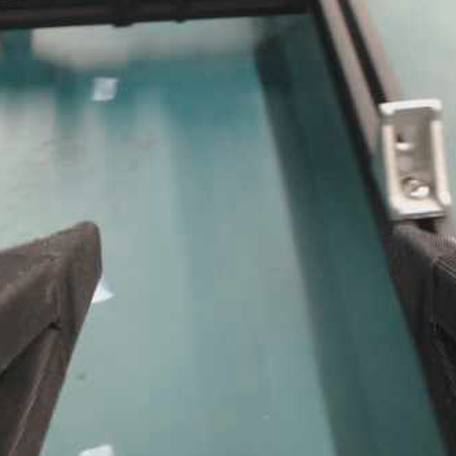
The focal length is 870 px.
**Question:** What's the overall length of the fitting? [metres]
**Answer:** 0.037 meters

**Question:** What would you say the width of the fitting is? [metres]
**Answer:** 0.019 meters

